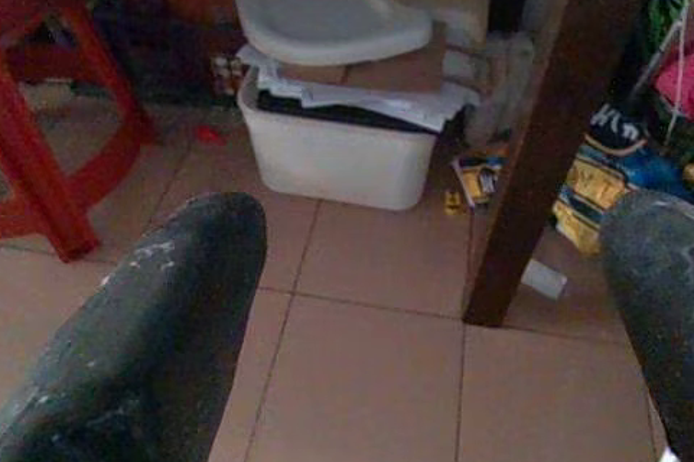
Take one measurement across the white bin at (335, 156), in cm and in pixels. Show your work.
Real span: about 29.7 cm
Endpoints: (246, 125), (423, 187)
Span in pixels = sqrt((423 - 246)^2 + (187 - 125)^2) = 188 px
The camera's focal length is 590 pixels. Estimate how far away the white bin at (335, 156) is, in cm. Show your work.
Depth = focal length * real span / span in pixels = 590 * 29.7 / 188 = 93.2 cm
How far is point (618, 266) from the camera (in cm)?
9.3
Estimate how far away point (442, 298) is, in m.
0.908
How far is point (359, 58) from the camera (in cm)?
86.3
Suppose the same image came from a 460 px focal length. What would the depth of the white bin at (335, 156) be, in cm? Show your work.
Depth = focal length * real span / span in pixels = 460 * 29.7 / 188 = 72.7 cm
